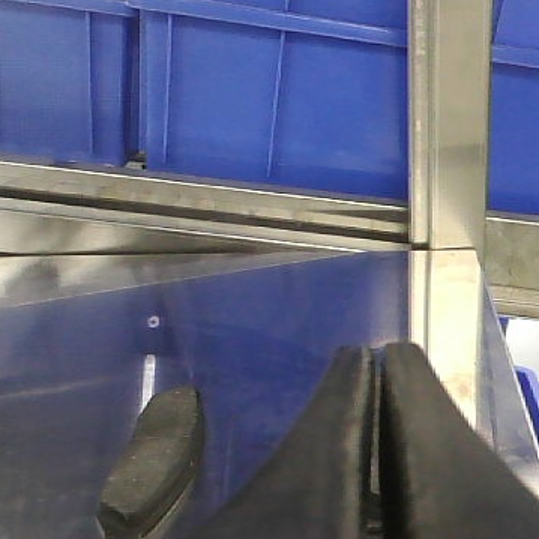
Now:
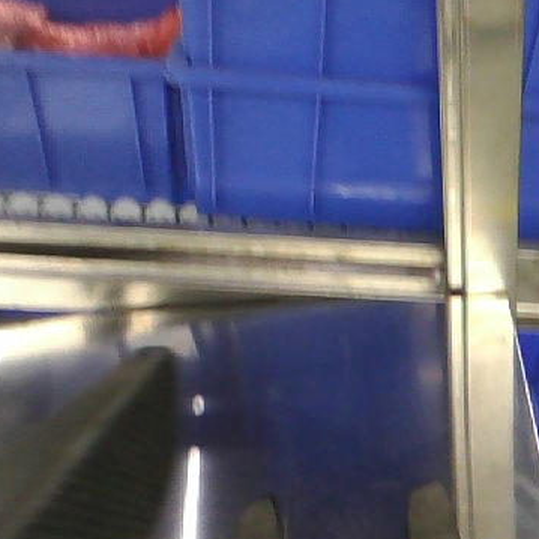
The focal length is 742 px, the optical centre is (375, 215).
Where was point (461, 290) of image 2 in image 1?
[425, 245]
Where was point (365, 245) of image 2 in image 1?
[324, 199]
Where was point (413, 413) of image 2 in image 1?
[367, 328]
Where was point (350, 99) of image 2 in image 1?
[316, 39]
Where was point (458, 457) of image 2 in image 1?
hidden
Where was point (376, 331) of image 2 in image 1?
[331, 270]
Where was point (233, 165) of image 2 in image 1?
[189, 111]
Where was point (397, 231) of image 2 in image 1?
[359, 197]
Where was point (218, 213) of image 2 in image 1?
[168, 167]
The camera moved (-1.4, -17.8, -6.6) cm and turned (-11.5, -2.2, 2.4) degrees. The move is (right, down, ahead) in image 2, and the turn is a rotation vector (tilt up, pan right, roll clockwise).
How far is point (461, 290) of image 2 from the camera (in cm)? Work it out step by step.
Same point in image 1: (425, 245)
Lens distortion: small
Without the rotation = (425, 245) rotated by (11.5, 2.2, -2.4) degrees = (453, 92)
Parallax in y = 92 - 290 = -198 px
Pixels from centre = 92 - 215 = -123 px
Depth = (focal length * move down - pixels from centre * move ahead) / parallax = (742 * (-17.8) - (-123) * (-6.6)) / (-198) = (-13207.6 - 811.8) / (-198) = -14019.4 / (-198) = 70.8 cm
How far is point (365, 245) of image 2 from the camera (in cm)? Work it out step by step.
Same point in image 1: (324, 199)
Lens distortion: small
Without the rotation = (324, 199) rotated by (11.5, 2.2, -2.4) degrees = (348, 49)
Parallax in y = 49 - 245 = -196 px
Pixels from centre = 49 - 215 = -166 px
Depth = (focal length * move down - pixels from centre * move ahead) / parallax = (742 * (-17.8) - (-166) * (-6.6)) / (-196) = (-13207.6 - 1095.6) / (-196) = -14303.2 / (-196) = 73.0 cm
